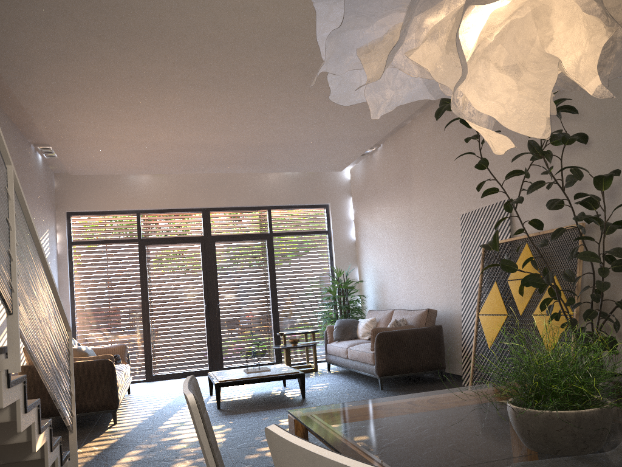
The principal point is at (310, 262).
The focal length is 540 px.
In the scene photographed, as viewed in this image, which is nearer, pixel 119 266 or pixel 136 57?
pixel 136 57

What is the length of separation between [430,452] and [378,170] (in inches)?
307

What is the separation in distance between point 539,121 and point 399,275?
714 cm

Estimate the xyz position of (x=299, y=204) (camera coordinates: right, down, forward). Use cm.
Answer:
(-22, -108, 986)

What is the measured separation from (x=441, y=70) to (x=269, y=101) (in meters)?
5.14

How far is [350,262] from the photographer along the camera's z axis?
1002 cm

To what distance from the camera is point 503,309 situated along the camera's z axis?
213 inches

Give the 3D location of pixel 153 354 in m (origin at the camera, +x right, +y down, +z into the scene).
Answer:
(-2.68, 1.55, 9.14)

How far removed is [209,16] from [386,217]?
5.00 metres

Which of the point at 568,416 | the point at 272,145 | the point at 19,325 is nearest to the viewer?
the point at 568,416

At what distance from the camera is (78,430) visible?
5466mm

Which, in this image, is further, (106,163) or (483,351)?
(106,163)

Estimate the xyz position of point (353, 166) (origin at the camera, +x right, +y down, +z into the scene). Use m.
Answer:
(0.79, -1.78, 9.95)

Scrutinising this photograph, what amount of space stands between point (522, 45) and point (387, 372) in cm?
558

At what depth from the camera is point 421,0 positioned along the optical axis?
117 cm

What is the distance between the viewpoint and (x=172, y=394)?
7.36 meters

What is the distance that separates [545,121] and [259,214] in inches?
345

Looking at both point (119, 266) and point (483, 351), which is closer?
point (483, 351)

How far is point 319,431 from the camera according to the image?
166cm

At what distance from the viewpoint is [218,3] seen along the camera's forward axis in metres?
4.08

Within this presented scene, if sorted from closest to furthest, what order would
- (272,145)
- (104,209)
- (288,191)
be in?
(272,145) < (104,209) < (288,191)

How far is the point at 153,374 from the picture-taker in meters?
9.10

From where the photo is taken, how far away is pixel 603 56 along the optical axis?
1478 millimetres
